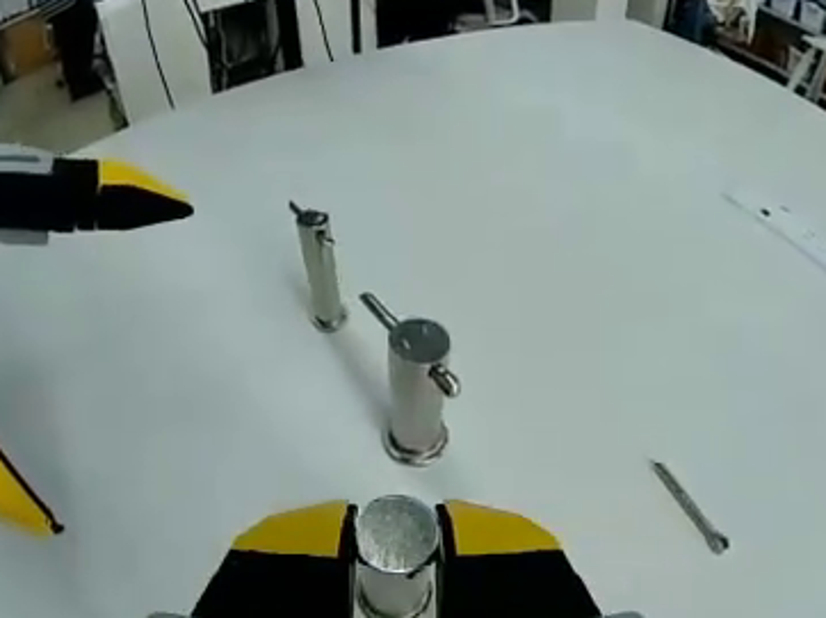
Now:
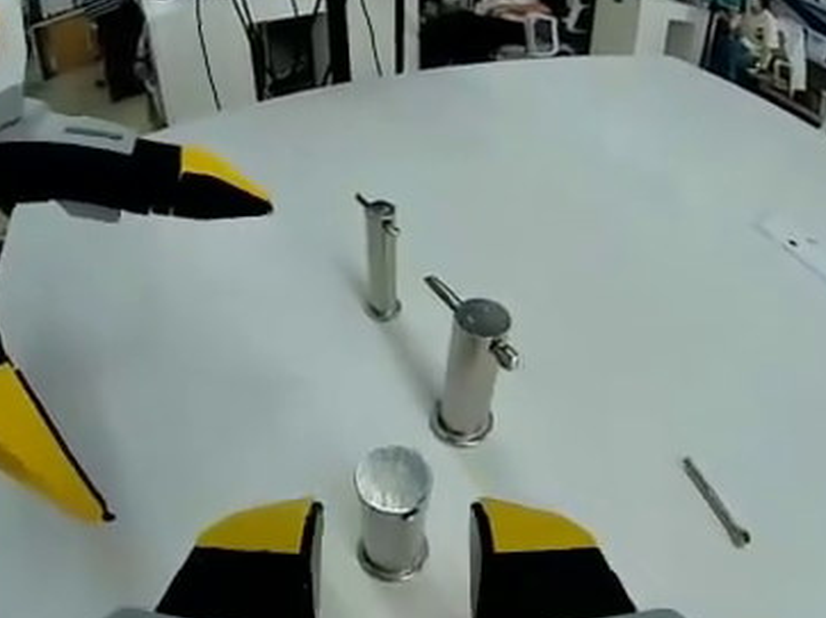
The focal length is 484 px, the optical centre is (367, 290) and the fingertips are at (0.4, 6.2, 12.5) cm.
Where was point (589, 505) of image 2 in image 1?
[554, 511]
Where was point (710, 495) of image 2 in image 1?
[685, 500]
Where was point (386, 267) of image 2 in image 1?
[326, 278]
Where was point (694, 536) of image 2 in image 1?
[669, 541]
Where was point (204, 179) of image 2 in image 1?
[123, 189]
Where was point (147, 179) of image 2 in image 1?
[69, 196]
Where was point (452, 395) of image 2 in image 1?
[402, 414]
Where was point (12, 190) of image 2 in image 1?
out of view
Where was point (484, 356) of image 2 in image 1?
[425, 382]
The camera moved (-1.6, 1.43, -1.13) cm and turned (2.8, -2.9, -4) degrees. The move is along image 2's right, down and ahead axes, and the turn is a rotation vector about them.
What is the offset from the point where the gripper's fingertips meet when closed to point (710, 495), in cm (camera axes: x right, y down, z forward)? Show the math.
Match in image 1: (685, 500)
Lens distortion: large, but it mostly cancels out here
With the camera's turn undone = (685, 500) rotated by (-2.8, 2.9, 4) degrees = (712, 561)
Parallax in y = 561 - 495 = 66 px
Pixels from centre = 561 - 290 = 271 px
Depth = (focal length * move down - pixels from centre * move ahead) / parallax = (484 * 1.43 - 271 * (-1.13)) / 66 = (692.12 - (-306.23)) / 66 = 998.35 / 66 = 15.1 cm
Right of the camera: about 14.4 cm
Down from the camera: about 8.6 cm
From the fingertips = (right, down, depth) - fingertips = (14.4, 8.6, 15.1) - (0.4, 6.2, 12.5) = (14.0, 2.4, 2.6) cm
Is that point where the fingertips would close? no
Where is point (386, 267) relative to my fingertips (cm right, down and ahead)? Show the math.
Match in image 1: (326, 278)
Lens distortion: small
With the camera's turn undone = (326, 278) rotated by (-2.8, 2.9, 4) degrees = (351, 300)
Parallax in x = 351 - 386 = -35 px
Pixels from centre = 351 - 367 = -16 px
Depth = (focal length * move right - pixels from centre * move ahead) / parallax = (484 * (-1.6) - (-16) * (-1.13)) / (-35) = (-774.4 - 18.08) / (-35) = -792.48 / (-35) = 22.6 cm
Right of the camera = (x - centre x) * depth / focal length = (386 - 367) * 22.6 / 484 = 0.9 cm
Down from the camera = (y - centre y) * depth / focal length = (267 - 290) * 22.6 / 484 = -1.1 cm
From the fingertips = (right, down, depth) - fingertips = (0.9, -1.1, 22.6) - (0.4, 6.2, 12.5) = (0.5, -7.3, 10.1) cm
Is that point where the fingertips would close? no
